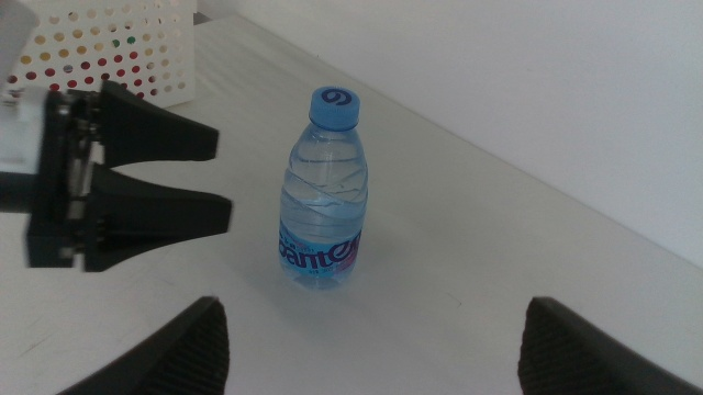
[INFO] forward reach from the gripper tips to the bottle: 21.5 cm.
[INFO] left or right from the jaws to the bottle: Left.
